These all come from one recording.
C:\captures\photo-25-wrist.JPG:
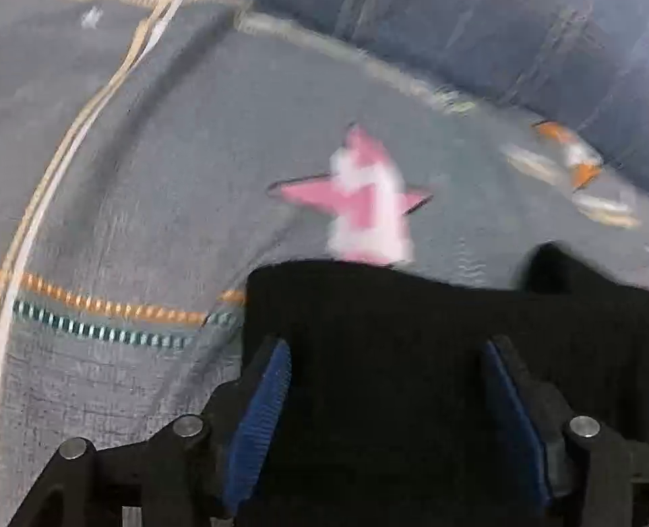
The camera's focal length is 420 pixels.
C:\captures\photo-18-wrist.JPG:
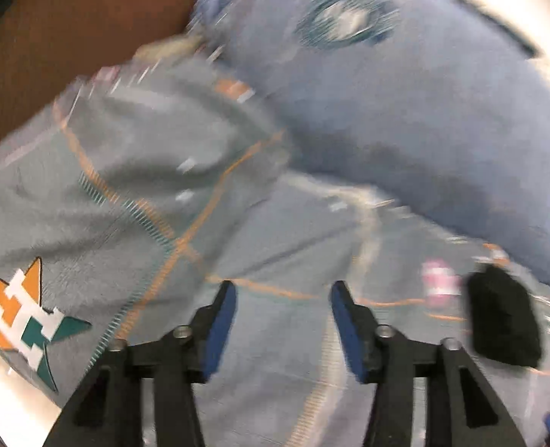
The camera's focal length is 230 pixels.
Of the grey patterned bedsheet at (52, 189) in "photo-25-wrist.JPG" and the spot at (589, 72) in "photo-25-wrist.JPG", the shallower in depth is the grey patterned bedsheet at (52, 189) in "photo-25-wrist.JPG".
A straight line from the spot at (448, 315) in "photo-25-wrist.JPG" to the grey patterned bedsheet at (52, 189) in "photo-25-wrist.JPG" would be 0.158 m long.
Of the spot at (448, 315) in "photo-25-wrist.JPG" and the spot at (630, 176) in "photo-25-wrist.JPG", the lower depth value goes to the spot at (448, 315) in "photo-25-wrist.JPG".
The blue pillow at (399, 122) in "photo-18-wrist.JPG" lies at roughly 0.325 m from the camera.
